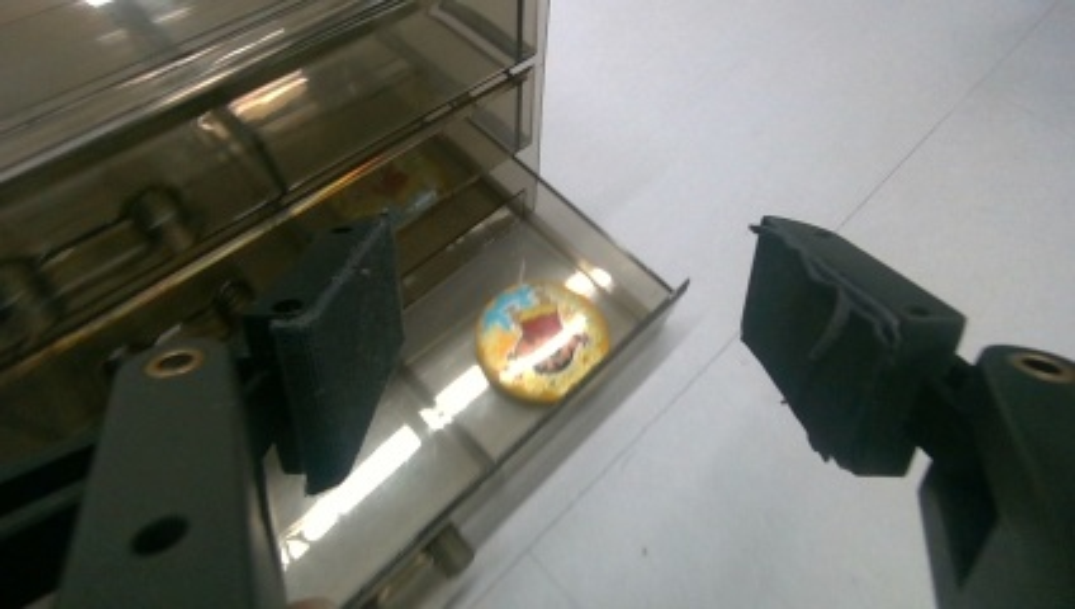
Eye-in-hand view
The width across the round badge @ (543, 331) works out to 4.2cm.
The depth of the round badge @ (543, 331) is 18.4cm.
